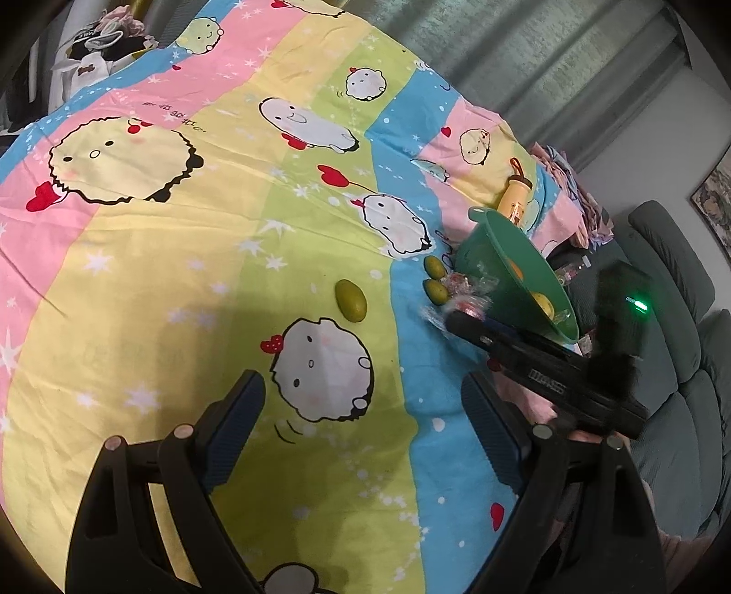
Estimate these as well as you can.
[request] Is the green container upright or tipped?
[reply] It looks tipped over to one side.
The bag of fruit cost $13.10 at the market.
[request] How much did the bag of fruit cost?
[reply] The bag of fruit cost $13.10.
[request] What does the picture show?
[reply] Black gripper jaws are over a pastel striped cartoon bedspread with a few green fruits, a tipped green container and a bottle on it, and a second black device with a green light is on the right.
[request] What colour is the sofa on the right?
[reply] Dark grey
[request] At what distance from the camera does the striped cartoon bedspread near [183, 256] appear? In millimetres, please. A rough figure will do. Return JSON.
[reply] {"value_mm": 146}
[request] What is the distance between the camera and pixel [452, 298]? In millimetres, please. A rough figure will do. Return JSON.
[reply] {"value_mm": 254}
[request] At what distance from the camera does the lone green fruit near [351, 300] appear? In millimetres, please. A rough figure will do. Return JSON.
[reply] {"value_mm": 193}
